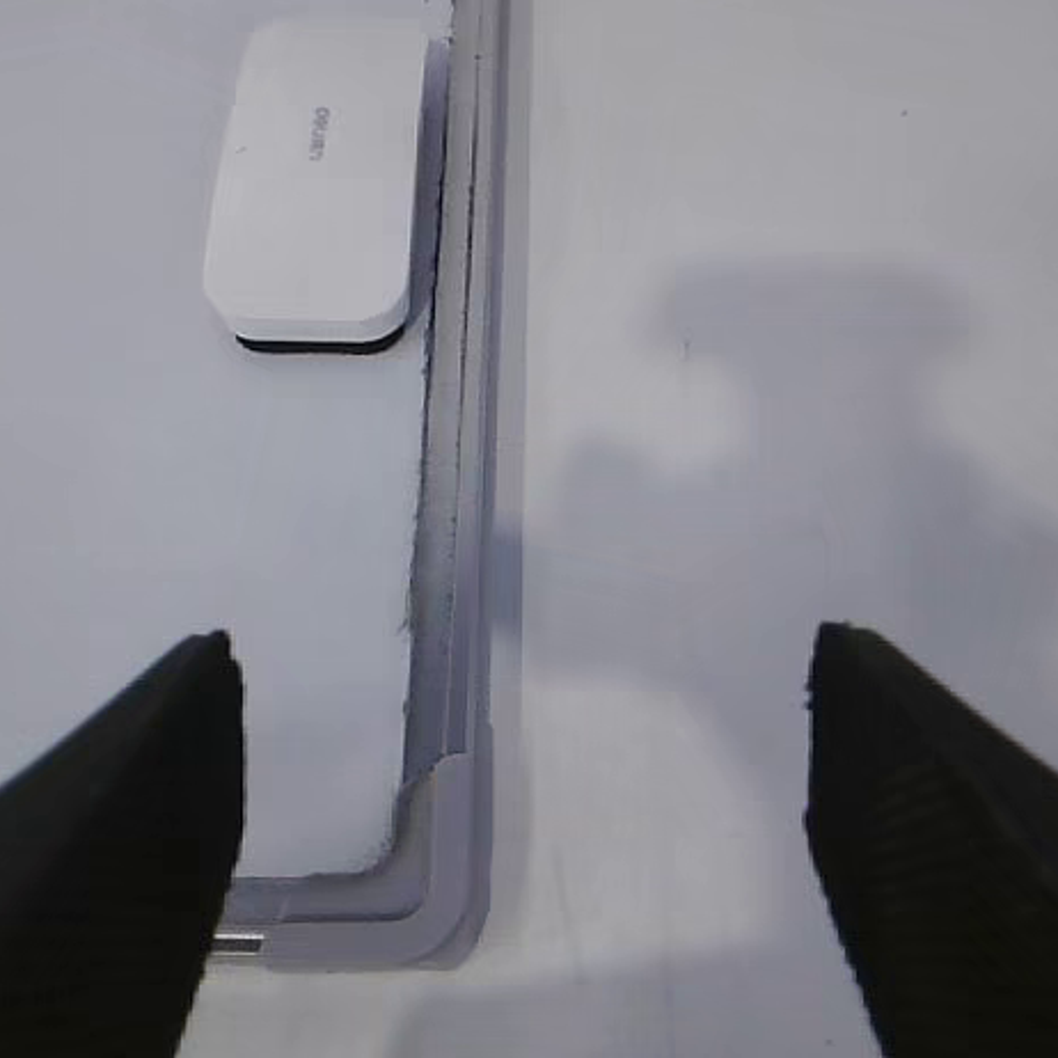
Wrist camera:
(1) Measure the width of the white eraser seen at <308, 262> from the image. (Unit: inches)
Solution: 2.5 inches.
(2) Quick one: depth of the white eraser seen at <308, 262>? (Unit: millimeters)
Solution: 342 millimeters.
